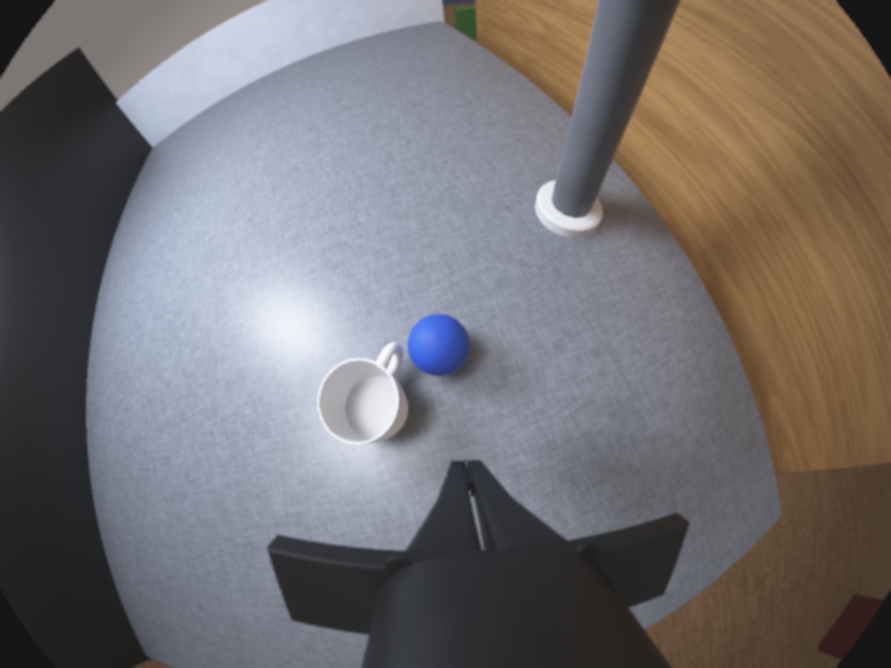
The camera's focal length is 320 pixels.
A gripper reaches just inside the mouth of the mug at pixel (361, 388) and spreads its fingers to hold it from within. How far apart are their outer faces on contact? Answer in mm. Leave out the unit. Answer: 73
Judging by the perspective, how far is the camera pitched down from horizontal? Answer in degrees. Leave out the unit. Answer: 70
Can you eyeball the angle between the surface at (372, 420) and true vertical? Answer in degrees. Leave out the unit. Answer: 90
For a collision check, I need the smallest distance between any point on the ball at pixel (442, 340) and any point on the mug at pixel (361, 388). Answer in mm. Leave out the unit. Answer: 5
